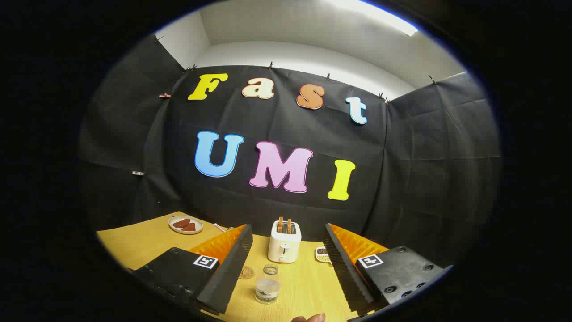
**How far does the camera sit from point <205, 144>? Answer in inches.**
31.1in

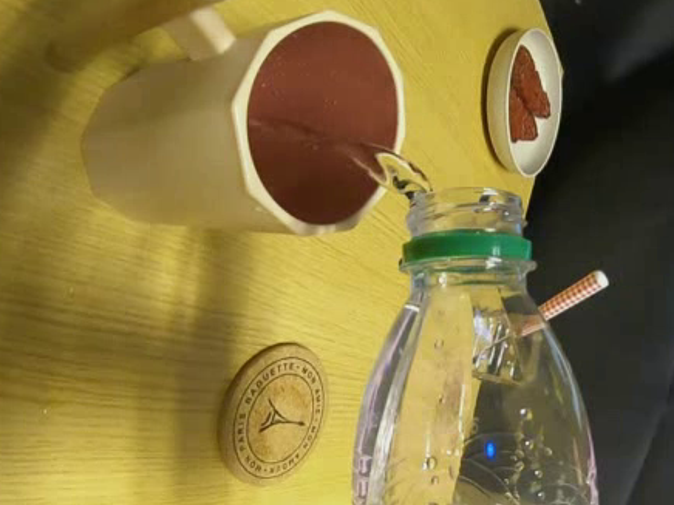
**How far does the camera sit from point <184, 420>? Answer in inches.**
9.0in

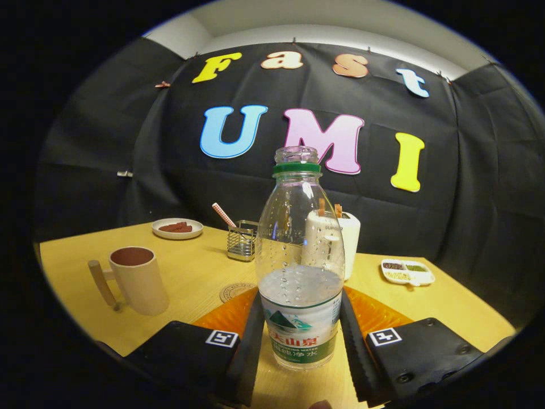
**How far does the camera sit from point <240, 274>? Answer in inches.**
13.4in

